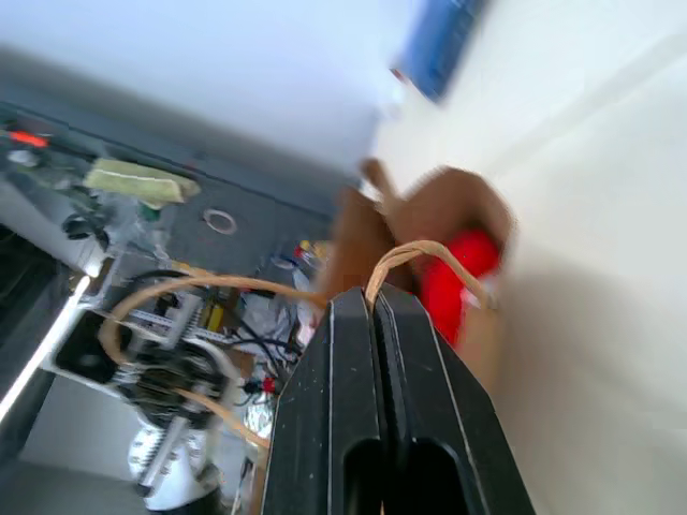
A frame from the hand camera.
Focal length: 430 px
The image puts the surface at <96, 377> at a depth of 258 millimetres.
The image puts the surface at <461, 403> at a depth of 61 millimetres.
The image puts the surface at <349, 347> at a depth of 68 millimetres.
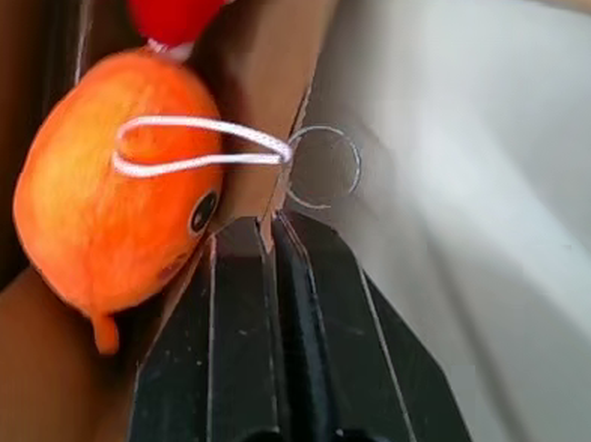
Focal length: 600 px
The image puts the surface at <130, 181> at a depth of 134 millimetres.
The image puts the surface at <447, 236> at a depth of 131 millimetres.
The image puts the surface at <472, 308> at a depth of 127 millimetres.
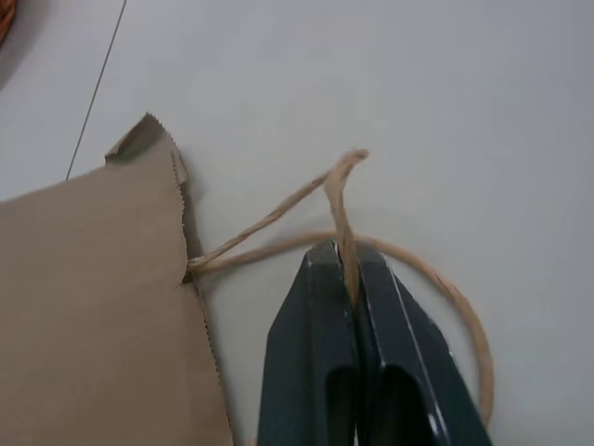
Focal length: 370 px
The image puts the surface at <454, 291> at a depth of 95 millimetres.
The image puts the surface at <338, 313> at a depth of 65 millimetres.
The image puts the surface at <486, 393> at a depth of 86 millimetres.
